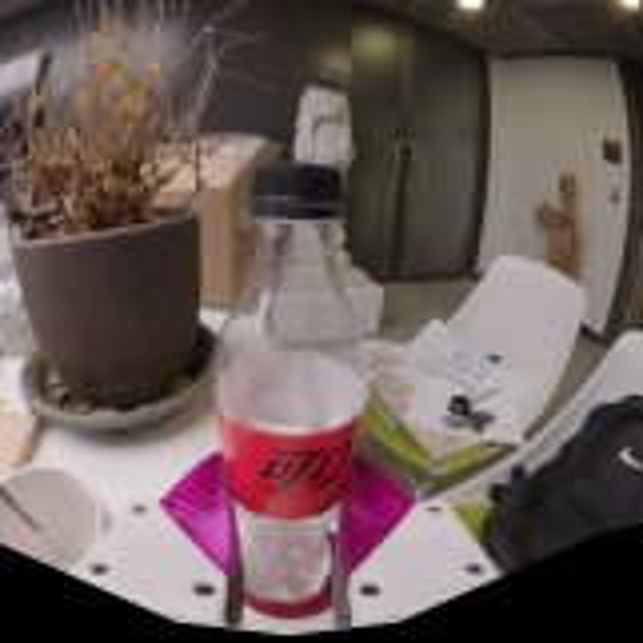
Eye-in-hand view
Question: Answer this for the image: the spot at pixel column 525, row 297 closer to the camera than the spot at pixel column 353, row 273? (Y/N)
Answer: Y.

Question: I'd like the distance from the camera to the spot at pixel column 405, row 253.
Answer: About 10.5 feet.

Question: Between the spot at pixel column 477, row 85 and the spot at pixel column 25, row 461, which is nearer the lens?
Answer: The spot at pixel column 25, row 461.

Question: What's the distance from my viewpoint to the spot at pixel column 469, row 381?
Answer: About 3.0 feet.

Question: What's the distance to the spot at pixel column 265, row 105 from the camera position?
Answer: About 6.8 feet.

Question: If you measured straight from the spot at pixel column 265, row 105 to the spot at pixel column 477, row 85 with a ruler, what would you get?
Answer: About 7.6 feet.

